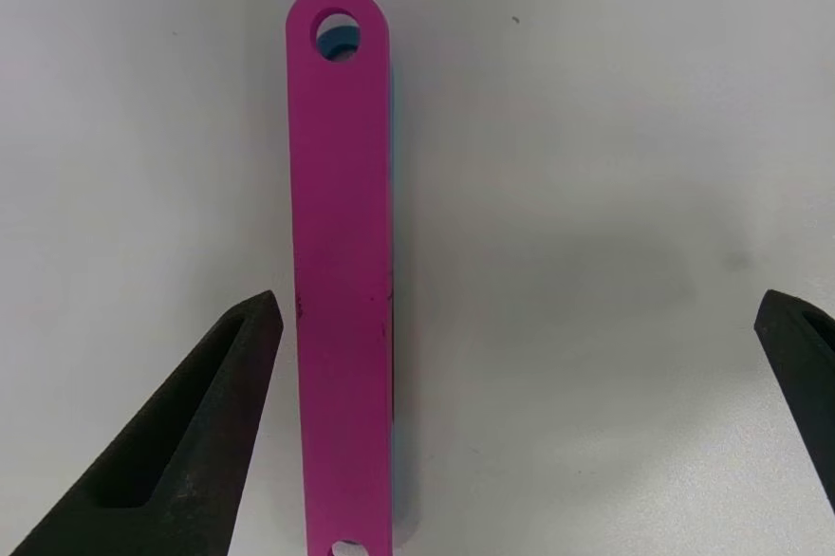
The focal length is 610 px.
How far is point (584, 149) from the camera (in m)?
0.13
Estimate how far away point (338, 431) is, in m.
0.13
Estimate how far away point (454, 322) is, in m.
0.14
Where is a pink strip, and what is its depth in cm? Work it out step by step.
Pixel: (337, 88)
Edges: (296, 296), (391, 293)
Size in pixels = sqrt((391 - 296)^2 + (296 - 293)^2) = 95 px
Physical size ≈ 2.0 cm
Distance = focal length * physical size / size in pixels = 610 * 2.0 / 95 = 12.8 cm
